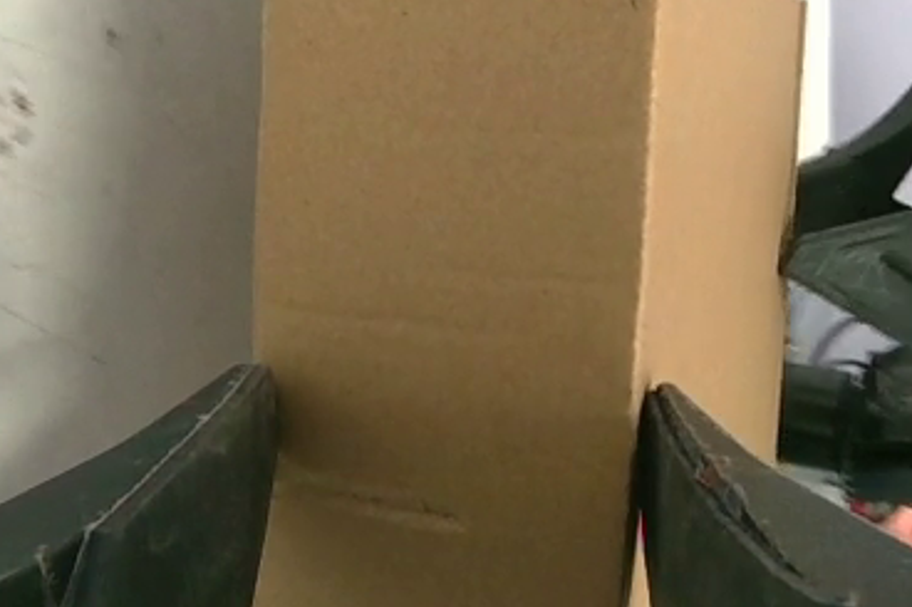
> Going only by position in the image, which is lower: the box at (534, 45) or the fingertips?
In the image, the fingertips appear lower than the box at (534, 45).
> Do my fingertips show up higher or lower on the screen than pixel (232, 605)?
In the picture, the fingertips appear higher than pixel (232, 605).
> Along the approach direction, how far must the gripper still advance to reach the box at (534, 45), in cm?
The box at (534, 45): 2.0 centimeters.
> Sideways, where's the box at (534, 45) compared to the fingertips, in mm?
10 millimeters to the right, roughly.
